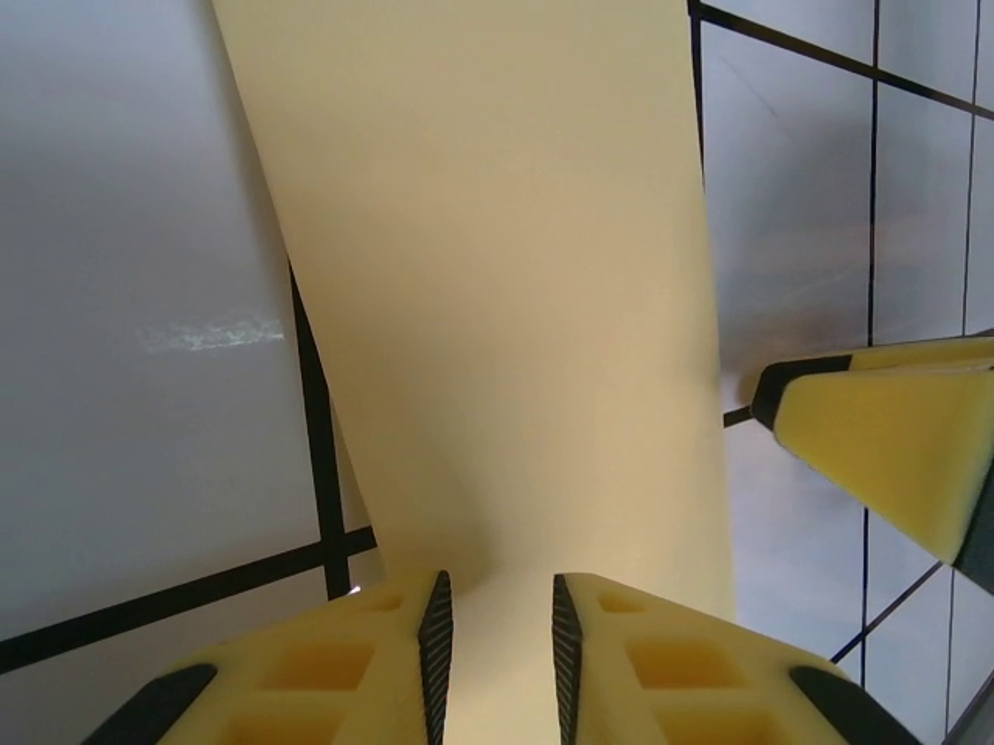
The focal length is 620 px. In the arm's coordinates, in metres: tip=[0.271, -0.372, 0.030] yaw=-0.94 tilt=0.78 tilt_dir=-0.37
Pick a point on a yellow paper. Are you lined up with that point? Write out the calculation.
Yellow paper: at (482, 163)
Spot straight below the gripper: (435, 564)
Offset right in the picture ≈ 0.009 m
Offset up in the picture ≈ 0.070 m
Picture right, in the arm's axes = (cos(yaw), sin(yaw)) = (cos(-0.94), sin(-0.94)) = (0.590, -0.808)
Picture up, in the arm's axes = (-sin(yaw), cos(yaw)) = (0.808, 0.590)
Move = offset right × picture right + offset up × picture up = 0.009 × (0.590, -0.808) + 0.070 × (0.808, 0.590) = (0.062, 0.034) m
Goal = tip + move = (0.271, -0.372) + (0.062, 0.034) = (0.333, -0.338) m
Distance to move = √(0.062² + 0.034²) = 0.071 m
Lined up (within 0.02 m)? 0.071 ≥ 0.02, so no
